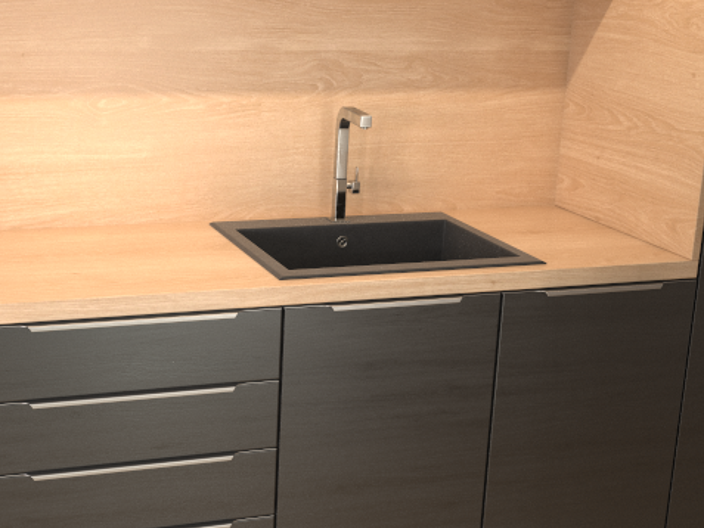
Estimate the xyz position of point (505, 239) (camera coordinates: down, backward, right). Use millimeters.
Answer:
(-57, -3133, 361)

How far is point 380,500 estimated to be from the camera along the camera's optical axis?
2867mm

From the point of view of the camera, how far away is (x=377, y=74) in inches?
128

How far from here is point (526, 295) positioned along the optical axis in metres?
2.87

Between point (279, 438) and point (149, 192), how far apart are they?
2.40 ft

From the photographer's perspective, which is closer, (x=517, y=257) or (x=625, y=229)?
(x=517, y=257)

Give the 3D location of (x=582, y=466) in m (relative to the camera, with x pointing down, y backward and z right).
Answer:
(0.47, -3.05, 0.53)

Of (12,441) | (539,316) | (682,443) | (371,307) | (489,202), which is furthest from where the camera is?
(489,202)

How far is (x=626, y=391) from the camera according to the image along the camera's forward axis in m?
3.05

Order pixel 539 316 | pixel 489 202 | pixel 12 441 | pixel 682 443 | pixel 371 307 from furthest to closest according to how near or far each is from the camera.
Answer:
1. pixel 489 202
2. pixel 682 443
3. pixel 539 316
4. pixel 371 307
5. pixel 12 441

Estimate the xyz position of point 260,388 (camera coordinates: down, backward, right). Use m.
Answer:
(0.26, -2.68, -0.19)

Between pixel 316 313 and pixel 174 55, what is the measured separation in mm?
765

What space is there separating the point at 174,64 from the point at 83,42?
0.73ft

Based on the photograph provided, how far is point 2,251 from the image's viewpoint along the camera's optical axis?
9.19 feet

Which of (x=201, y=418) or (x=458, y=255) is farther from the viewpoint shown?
(x=458, y=255)

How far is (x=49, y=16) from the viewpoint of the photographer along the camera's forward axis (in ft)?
9.55

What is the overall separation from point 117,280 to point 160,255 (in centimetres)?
22

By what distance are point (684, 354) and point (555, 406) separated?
342mm

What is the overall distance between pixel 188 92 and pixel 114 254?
48 cm

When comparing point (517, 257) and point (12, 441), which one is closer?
point (12, 441)

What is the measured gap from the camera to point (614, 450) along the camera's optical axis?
10.1 ft

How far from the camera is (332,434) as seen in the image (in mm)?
2779

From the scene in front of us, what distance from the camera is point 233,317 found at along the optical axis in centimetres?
261
